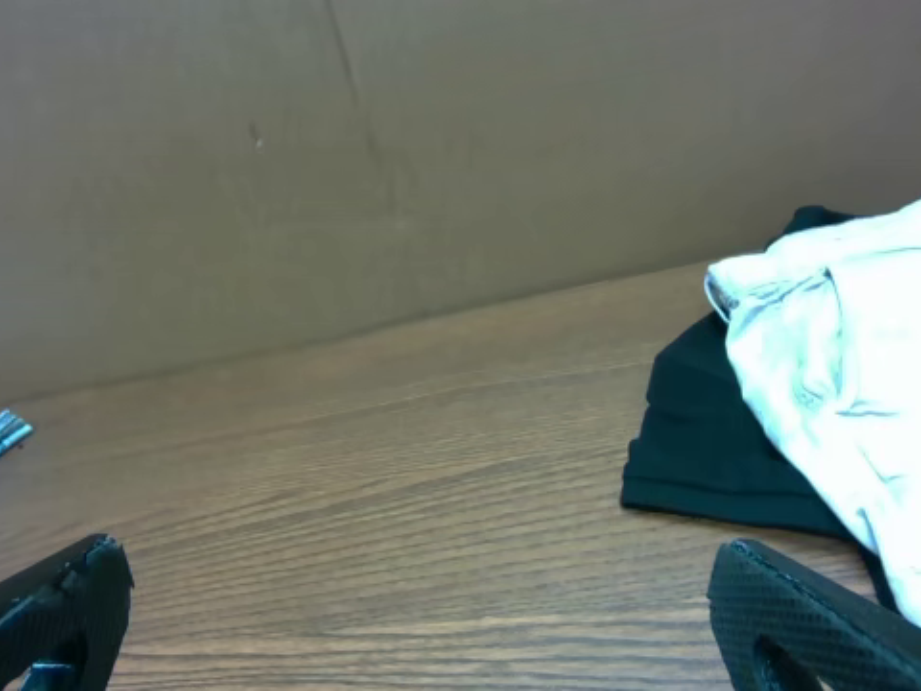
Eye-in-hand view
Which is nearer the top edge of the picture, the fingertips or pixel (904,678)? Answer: the fingertips
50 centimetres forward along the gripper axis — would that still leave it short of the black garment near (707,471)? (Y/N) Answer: N
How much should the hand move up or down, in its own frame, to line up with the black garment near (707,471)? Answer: 13.2 centimetres down
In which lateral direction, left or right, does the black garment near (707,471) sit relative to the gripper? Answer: right
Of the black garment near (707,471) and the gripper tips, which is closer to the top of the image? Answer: the black garment near (707,471)
